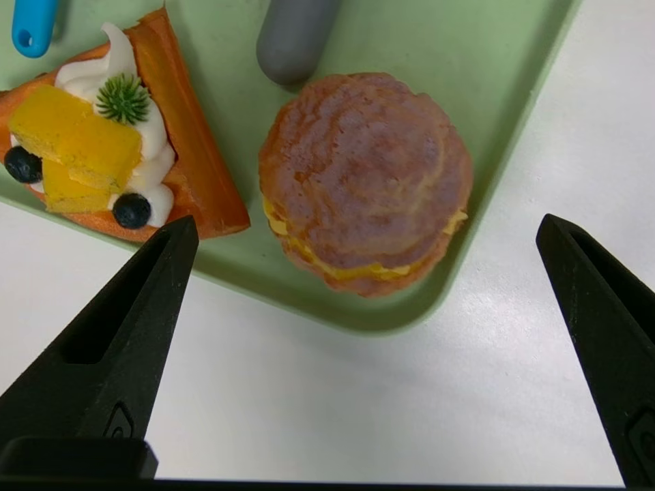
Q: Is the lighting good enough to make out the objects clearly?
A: Yes, the scene is bright and the objects are easy to make out, with a soft glare on the white surface.
Q: what's the real distance point column 458, row 250 to point column 39, row 388
Answer in metres. Number only.
A: 0.150
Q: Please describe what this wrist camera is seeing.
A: A pale green tray holding what look like pastries, real or toy, sits on a white surface. One is a round, brown, bun-like item with a yellow filling, and the other is a wedge topped with white cream, yellow chunks and dark berries. Parts of a blue object and a grey object show at the top, and the gripper's black fingers are at the sides.
Q: Estimate the distance from the camera to the bun located at column 364, row 181. Answer in metres. Number only.
A: 0.129
Q: For the log: distance between the bun located at column 364, row 181 and point column 527, row 237? Answer in metres. Number only.
A: 0.088
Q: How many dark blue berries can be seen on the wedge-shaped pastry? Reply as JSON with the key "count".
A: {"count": 2}
Q: Tell me how far into the scene point column 619, row 143 sits, measured from the camera. Answer in metres. Number only.
A: 0.167
